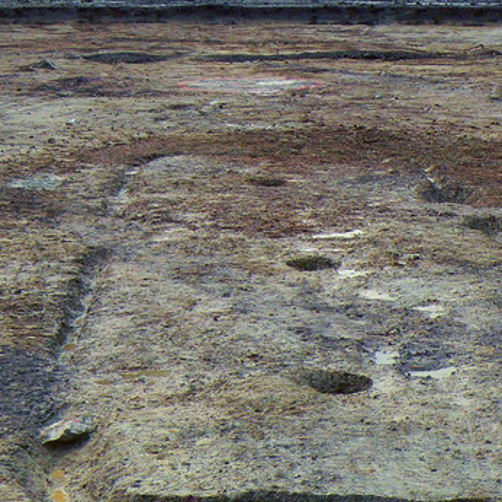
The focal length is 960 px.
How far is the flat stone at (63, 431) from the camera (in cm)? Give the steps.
Edge pixels: (39, 440), (93, 422)
Physical size ≈ 22.3 cm
Size in pixels = √((93 - 39)² + (440 - 422)²) = 57 px
Distance from the camera = focal length · physical size / size in pixels = 960 · 22.3 / 57 = 375.6 cm
